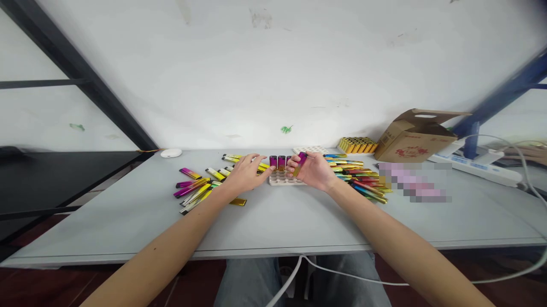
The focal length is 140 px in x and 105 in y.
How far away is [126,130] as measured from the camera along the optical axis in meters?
0.45

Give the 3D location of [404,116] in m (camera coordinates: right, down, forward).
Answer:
(0.398, -0.154, 0.424)

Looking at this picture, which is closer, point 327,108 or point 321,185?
point 321,185

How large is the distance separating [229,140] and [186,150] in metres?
0.19

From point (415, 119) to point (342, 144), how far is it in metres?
0.22

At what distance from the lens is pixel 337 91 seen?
0.42 meters

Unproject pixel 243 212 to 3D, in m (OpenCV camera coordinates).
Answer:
(-0.071, 0.164, 0.289)

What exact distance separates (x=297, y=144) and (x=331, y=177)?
29.3 centimetres

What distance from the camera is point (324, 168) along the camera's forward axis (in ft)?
0.90

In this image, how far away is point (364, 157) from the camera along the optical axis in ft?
1.61

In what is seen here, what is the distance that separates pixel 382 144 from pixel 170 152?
741 millimetres

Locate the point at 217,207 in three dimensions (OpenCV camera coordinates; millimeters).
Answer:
(-107, 130, 249)

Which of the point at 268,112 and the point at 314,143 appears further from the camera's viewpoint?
the point at 314,143

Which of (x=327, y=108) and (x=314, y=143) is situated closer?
(x=327, y=108)

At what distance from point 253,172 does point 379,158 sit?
0.45 meters

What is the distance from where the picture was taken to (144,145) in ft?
1.63

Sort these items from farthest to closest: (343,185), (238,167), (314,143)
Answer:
(314,143) > (238,167) > (343,185)

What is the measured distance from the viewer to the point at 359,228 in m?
0.25

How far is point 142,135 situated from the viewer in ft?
1.55

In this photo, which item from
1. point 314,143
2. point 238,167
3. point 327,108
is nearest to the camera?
point 238,167

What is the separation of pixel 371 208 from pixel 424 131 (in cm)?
41.4

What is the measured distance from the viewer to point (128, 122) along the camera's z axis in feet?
1.44

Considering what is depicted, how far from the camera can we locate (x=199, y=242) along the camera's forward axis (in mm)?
228
